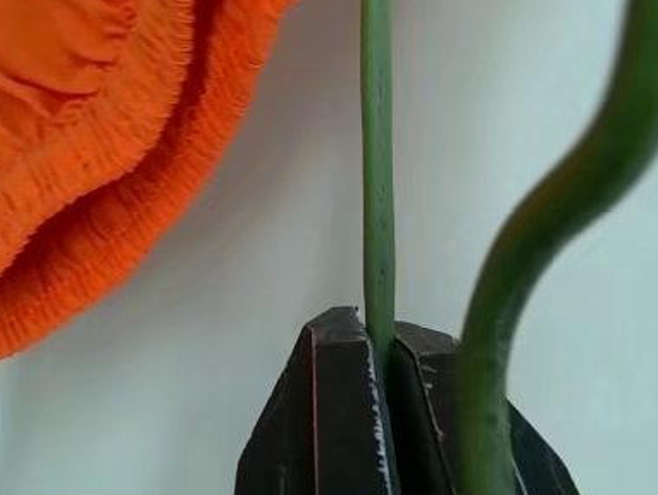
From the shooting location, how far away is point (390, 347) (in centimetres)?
7.9

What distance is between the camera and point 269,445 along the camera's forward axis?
0.065 meters

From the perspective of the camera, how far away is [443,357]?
0.238ft

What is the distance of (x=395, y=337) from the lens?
8.0cm

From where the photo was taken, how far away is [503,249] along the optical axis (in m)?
0.059

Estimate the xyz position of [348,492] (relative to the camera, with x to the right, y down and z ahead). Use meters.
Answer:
(0.002, 0.021, 0.058)

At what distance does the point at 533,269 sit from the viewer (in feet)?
0.194

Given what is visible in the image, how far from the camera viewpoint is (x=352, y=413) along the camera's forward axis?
0.215 feet

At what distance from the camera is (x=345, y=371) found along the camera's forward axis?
0.232 ft

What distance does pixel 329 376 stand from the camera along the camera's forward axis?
7.0 cm

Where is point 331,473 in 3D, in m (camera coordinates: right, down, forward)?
(0.000, 0.020, 0.059)

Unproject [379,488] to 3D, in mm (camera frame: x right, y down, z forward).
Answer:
(4, 21, 58)
